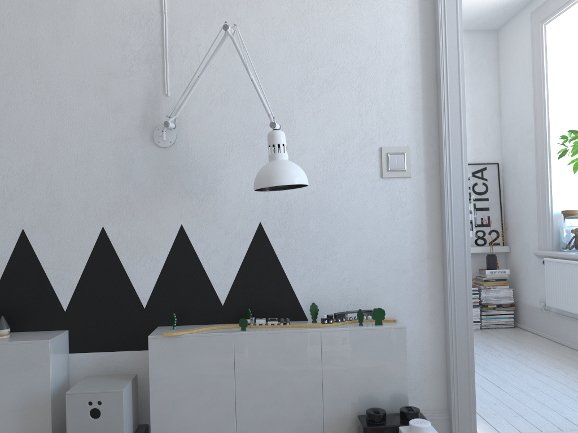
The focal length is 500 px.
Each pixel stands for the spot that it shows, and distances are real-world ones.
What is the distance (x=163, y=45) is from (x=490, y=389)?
8.59ft

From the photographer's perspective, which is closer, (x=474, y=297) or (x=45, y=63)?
(x=45, y=63)

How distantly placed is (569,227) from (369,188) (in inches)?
106

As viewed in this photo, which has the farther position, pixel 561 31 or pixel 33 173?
pixel 561 31

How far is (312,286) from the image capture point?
2.06 metres

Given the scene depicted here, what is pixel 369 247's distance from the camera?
208 cm

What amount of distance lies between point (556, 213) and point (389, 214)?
109 inches

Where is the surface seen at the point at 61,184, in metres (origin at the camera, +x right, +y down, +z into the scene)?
(-0.92, -0.15, 2.02)

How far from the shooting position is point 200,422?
1857 millimetres

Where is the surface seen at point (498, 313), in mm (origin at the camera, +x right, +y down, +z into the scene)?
(1958, 868, 4686)

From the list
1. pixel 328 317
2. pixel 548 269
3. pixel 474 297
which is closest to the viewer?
pixel 328 317

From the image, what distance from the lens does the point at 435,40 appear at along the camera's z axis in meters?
2.10

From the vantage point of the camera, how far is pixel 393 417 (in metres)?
1.84

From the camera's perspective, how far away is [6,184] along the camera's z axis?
201cm

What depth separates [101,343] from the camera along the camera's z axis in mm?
2016

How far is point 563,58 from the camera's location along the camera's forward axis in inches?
165

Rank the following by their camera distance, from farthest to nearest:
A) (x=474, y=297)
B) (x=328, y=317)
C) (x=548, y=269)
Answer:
(x=474, y=297) → (x=548, y=269) → (x=328, y=317)

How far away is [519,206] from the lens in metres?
4.70

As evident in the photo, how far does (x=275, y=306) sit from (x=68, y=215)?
0.91 meters

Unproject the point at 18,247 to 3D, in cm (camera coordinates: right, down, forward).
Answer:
(-108, 11, 200)

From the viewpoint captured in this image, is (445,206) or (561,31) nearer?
(445,206)

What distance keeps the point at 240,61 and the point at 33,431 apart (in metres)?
1.62

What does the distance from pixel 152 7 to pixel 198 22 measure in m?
0.20
